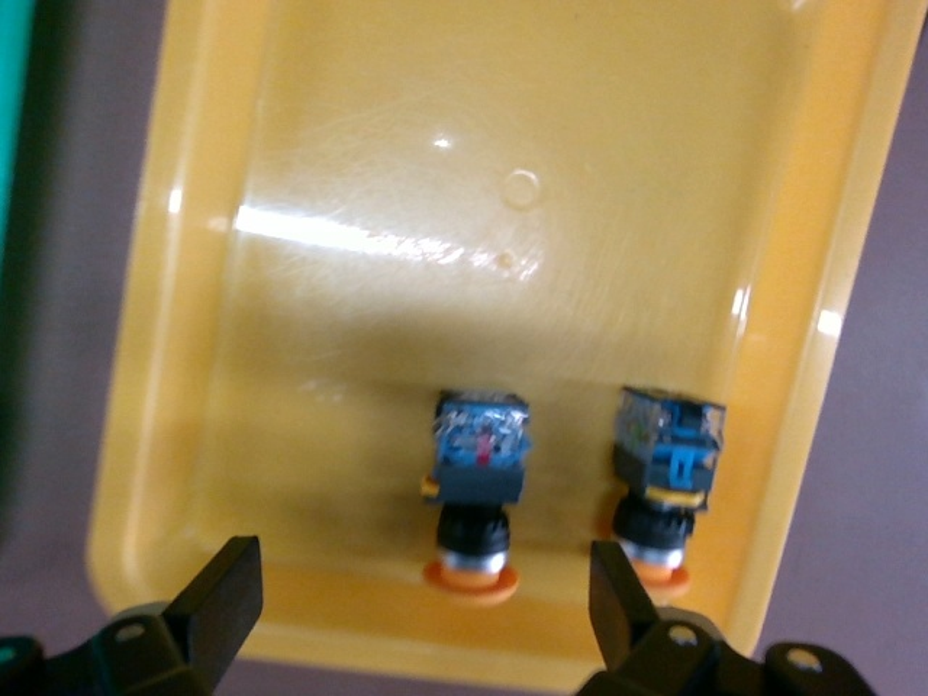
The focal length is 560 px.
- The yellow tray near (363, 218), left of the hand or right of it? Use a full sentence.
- The side of the gripper that the yellow tray near (363, 218) is on is the left.
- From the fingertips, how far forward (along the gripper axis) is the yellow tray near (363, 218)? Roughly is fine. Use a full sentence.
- Measured along the approach axis, the fingertips are short of the yellow tray near (363, 218) by 7 cm.
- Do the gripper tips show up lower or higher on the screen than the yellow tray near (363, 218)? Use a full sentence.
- The gripper tips are lower in the picture.
